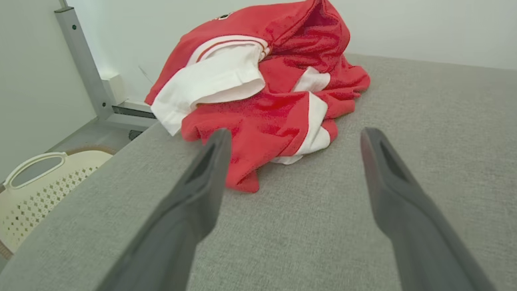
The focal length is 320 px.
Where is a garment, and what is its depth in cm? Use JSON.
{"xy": [261, 79], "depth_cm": 30.9}
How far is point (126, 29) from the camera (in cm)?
84.5
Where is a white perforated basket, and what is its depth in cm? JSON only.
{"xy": [15, 207], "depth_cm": 60.1}
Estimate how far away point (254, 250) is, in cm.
22.6
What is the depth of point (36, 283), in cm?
22.9
